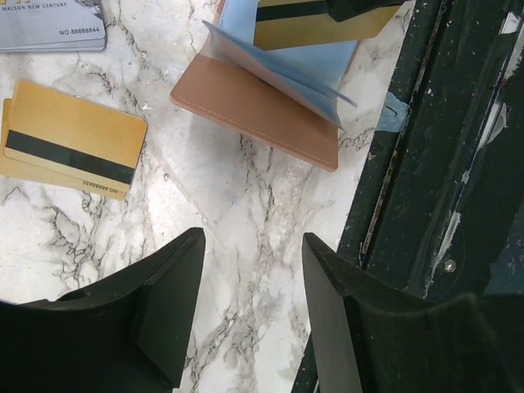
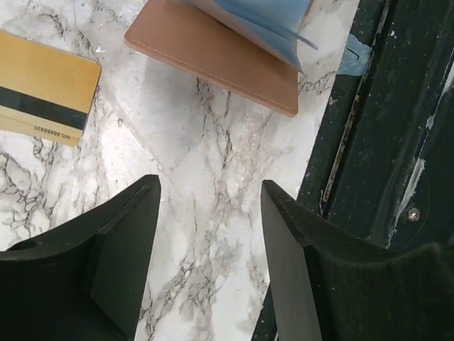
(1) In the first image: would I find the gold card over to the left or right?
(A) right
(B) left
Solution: B
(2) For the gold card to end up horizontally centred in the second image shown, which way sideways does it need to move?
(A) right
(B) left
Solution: A
